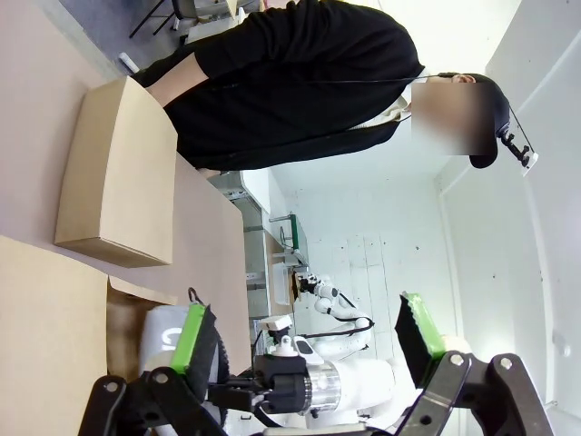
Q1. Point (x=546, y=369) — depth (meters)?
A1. 1.718 meters

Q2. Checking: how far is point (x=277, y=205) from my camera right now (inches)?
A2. 95.9 inches

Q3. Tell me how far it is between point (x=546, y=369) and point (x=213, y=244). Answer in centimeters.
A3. 247.4 centimeters

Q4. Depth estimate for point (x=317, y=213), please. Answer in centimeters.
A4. 371.8 centimeters

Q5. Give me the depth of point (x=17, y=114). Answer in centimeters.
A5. 28.3 centimeters

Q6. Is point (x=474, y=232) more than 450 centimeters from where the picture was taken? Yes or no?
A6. no

